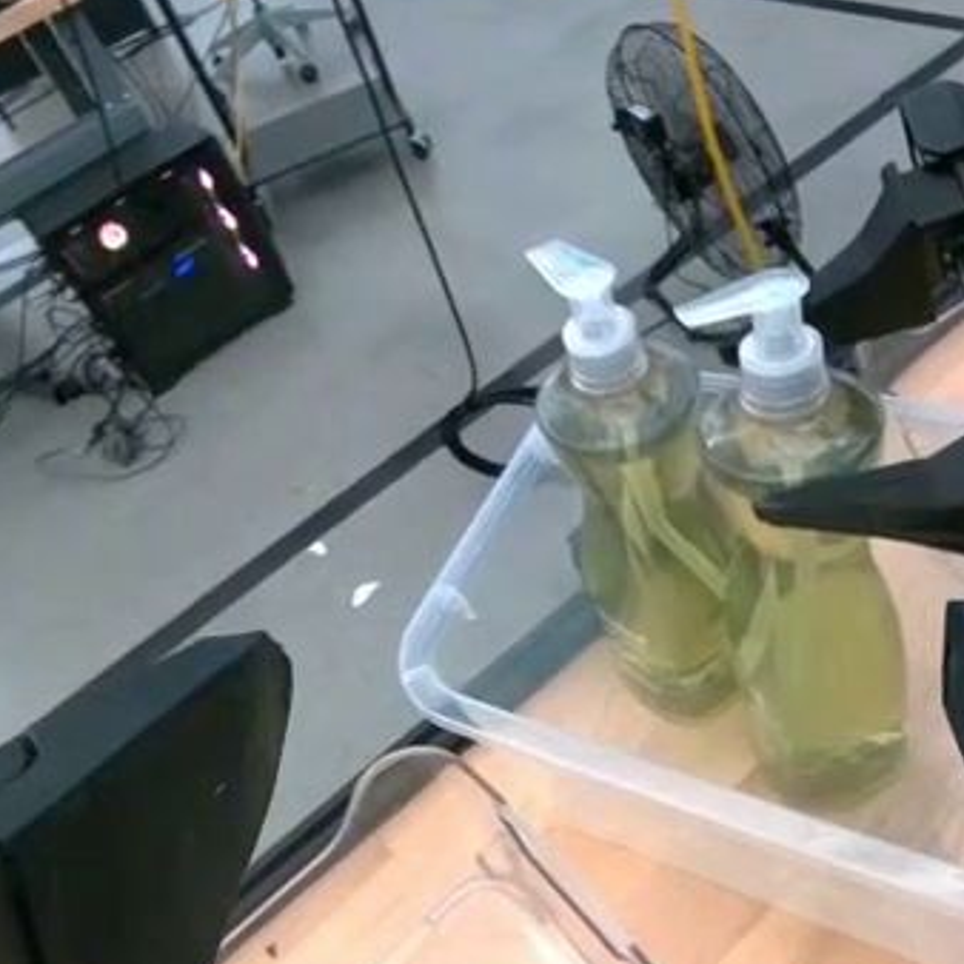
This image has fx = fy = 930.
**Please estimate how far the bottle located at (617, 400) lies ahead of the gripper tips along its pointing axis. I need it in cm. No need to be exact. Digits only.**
22

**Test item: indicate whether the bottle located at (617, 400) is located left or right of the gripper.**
right

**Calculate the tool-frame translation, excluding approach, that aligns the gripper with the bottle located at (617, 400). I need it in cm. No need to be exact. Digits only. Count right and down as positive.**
2, 3

